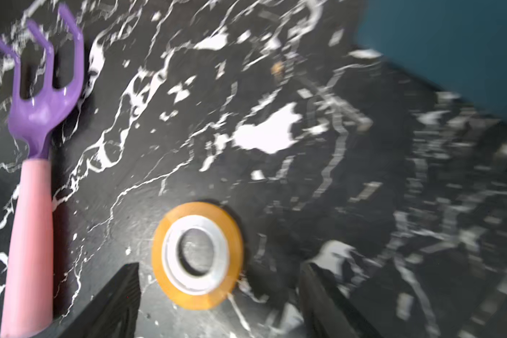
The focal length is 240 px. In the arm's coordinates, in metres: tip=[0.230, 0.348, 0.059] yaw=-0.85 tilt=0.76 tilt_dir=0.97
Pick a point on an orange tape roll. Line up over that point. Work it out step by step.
Orange tape roll: at (198, 292)
Spot straight below the gripper: (239, 256)
Gap right in the image: about -0.023 m
Gap up in the image: about -0.018 m
Image right, in the arm's axes = (cos(yaw), sin(yaw)) = (cos(-0.85), sin(-0.85)) = (0.660, -0.751)
Image up, in the arm's axes = (-sin(yaw), cos(yaw)) = (0.751, 0.660)
Move = gap right * image right + gap up * image up = -0.023 * (0.660, -0.751) + (-0.018) * (0.751, 0.660) = (-0.029, 0.005) m
Goal = tip + move = (0.230, 0.348) + (-0.029, 0.005) = (0.201, 0.353) m
Length of the move = sqrt((-0.029)^2 + 0.005^2) = 0.029 m
Already lined up (within 0.02 m)? 0.029 >= 0.02, so no
